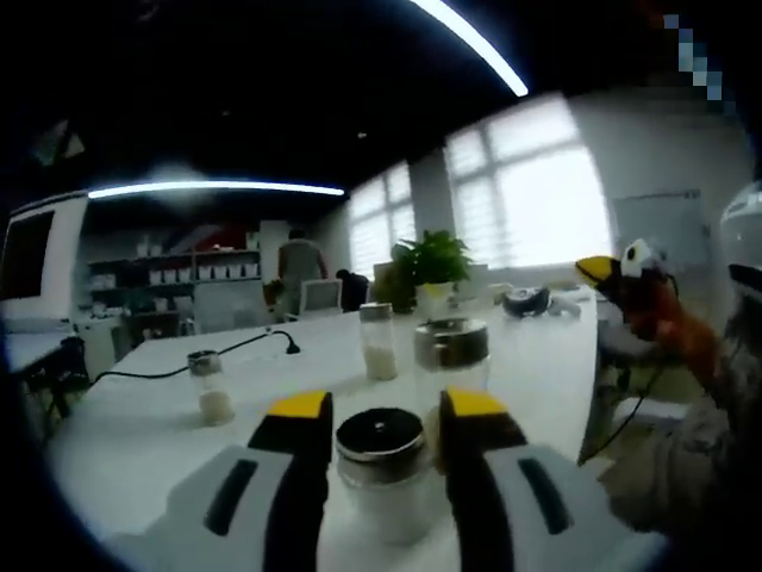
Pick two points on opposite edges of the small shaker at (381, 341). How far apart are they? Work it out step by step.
True size ≈ 5.2 cm
Edge pixels: (362, 343), (394, 340)
Size in the image = sqrt((394 - 362)^2 + (343 - 340)^2) = 32 px
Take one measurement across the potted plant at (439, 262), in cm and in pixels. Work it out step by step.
True size ≈ 31.2 cm
Edge pixels: (408, 287), (464, 243)
Size in the image = sqrt((464 - 408)^2 + (287 - 243)^2) = 71 px
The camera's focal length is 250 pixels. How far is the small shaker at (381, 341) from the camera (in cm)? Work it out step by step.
Depth = focal length * true size / size in the image = 250 * 5.2 / 32 = 40.6 cm
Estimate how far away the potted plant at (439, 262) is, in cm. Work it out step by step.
Depth = focal length * true size / size in the image = 250 * 31.2 / 71 = 109.9 cm
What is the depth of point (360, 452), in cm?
9.1
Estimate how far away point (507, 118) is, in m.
2.080
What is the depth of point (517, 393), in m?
0.265
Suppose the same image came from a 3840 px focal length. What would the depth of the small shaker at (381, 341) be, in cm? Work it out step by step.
Depth = focal length * true size / size in the image = 3840 * 5.2 / 32 = 624.0 cm
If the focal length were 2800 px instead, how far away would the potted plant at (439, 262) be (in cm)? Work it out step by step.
Depth = focal length * true size / size in the image = 2800 * 31.2 / 71 = 1230.4 cm
